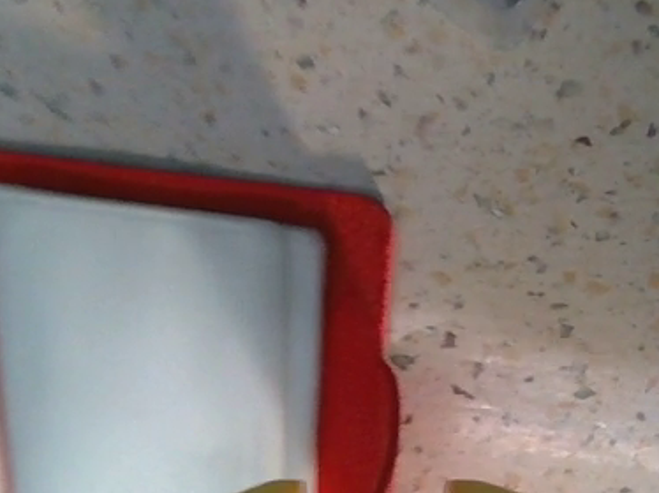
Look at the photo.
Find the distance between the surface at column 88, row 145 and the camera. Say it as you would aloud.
Fourteen centimetres
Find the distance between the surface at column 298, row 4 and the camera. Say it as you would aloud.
Eleven centimetres
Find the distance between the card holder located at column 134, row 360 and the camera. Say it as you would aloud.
Fourteen centimetres
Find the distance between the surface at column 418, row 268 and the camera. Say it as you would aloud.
Twelve centimetres
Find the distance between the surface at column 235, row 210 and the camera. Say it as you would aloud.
Thirteen centimetres
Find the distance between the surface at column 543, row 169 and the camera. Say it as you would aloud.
Eleven centimetres
